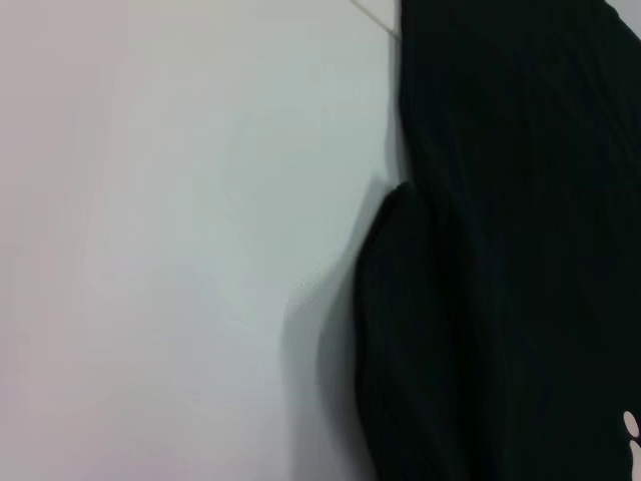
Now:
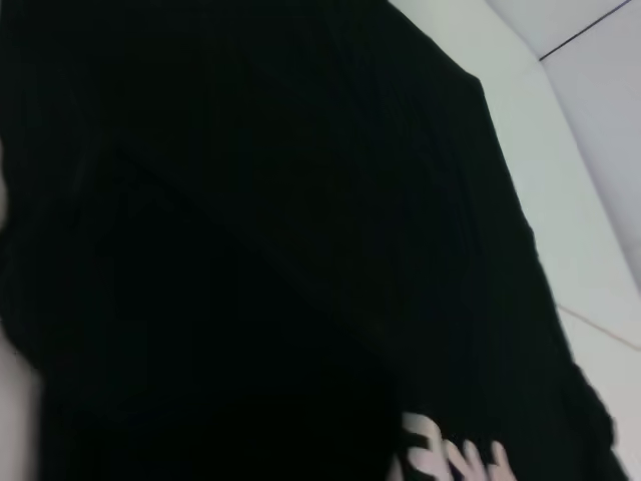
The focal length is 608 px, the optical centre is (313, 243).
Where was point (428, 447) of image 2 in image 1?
out of view
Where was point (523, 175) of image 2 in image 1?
out of view
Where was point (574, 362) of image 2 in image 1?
out of view
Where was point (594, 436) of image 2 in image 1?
out of view
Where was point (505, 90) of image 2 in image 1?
out of view
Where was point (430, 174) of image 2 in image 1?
out of view
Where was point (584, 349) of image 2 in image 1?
out of view
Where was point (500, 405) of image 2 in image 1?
out of view
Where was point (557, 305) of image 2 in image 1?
out of view
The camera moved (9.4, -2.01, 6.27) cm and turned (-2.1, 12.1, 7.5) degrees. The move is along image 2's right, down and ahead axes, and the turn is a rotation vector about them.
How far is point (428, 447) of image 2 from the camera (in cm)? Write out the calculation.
Same point in image 1: out of view, so can't triangulate
Depth by eye ≈ 33.2 cm
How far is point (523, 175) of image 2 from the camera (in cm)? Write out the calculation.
Same point in image 1: out of view, so can't triangulate
Depth by eye ≈ 69.5 cm
